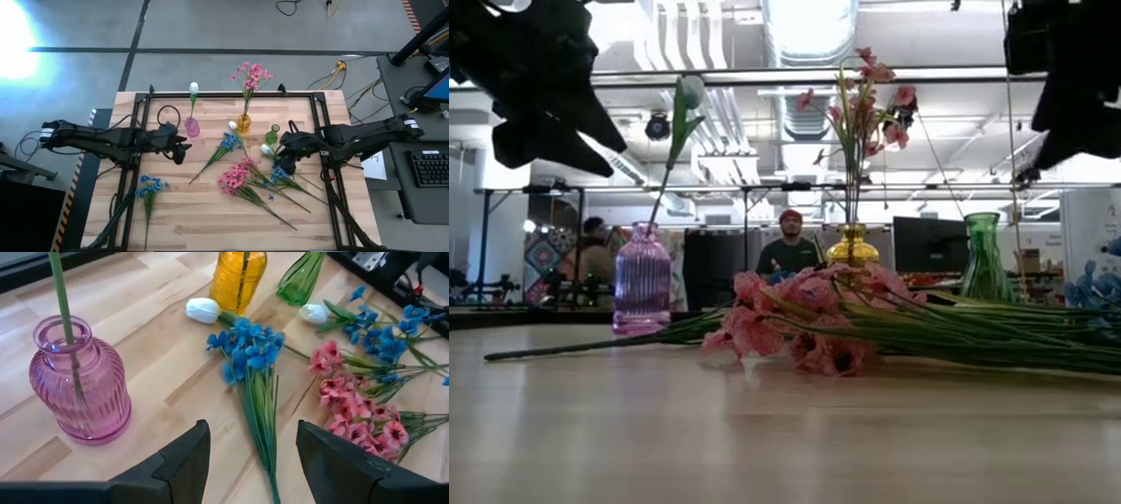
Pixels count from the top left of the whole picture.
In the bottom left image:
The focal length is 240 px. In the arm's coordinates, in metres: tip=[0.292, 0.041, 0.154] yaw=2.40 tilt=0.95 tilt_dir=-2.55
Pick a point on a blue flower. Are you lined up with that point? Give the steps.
Blue flower: pixel (246, 346)
Where the gripper would land, going straight down: (193, 491)
Error right in the picture ≈ 0.048 m
Error up in the picture ≈ 0.173 m
Picture right, in the arm's axes = (cos(yaw), sin(yaw)) = (cos(2.40), sin(2.40)) = (-0.737, 0.675)
Picture up, in the arm's axes = (-sin(yaw), cos(yaw)) = (-0.675, -0.737)
Move = error right * picture right + error up * picture up = 0.048 * (-0.737, 0.675) + 0.173 * (-0.675, -0.737) = (-0.152, -0.095) m
Goal = tip + move = (0.292, 0.041) + (-0.152, -0.095) = (0.140, -0.054) m
Distance to move = sqrt((-0.152)^2 + (-0.095)^2) = 0.179 m
Lined up (within 0.02 m)? 0.179 >= 0.02, so no
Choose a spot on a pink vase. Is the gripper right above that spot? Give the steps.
Pink vase: pixel (81, 380)
Where the gripper would land, going straight down: (193, 491)
Error right in the picture ≈ -0.098 m
Error up in the picture ≈ 0.049 m
Picture right, in the arm's axes = (cos(yaw), sin(yaw)) = (cos(2.40), sin(2.40)) = (-0.737, 0.675)
Picture up, in the arm's axes = (-sin(yaw), cos(yaw)) = (-0.675, -0.737)
Move = error right * picture right + error up * picture up = -0.098 * (-0.737, 0.675) + 0.049 * (-0.675, -0.737) = (0.039, -0.102) m
Goal = tip + move = (0.292, 0.041) + (0.039, -0.102) = (0.331, -0.061) m
Distance to move = sqrt(0.039^2 + (-0.102)^2) = 0.109 m
Lined up (within 0.02 m)? 0.109 >= 0.02, so no
